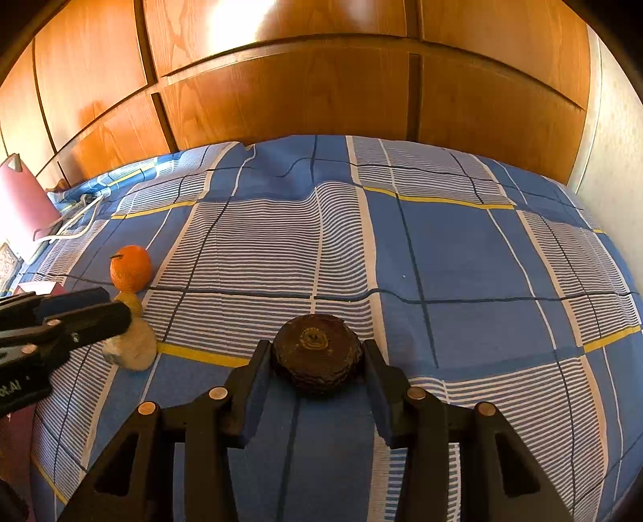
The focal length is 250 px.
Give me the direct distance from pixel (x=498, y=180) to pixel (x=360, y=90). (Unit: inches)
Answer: about 8.5 inches
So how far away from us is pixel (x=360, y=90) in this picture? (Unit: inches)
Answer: about 10.3 inches
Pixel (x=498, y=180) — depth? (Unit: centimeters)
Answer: about 21.8 centimeters
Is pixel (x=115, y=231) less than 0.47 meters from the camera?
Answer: yes
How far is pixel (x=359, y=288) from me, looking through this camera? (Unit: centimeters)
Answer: about 13.5 centimeters
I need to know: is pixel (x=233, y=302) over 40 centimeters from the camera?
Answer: no
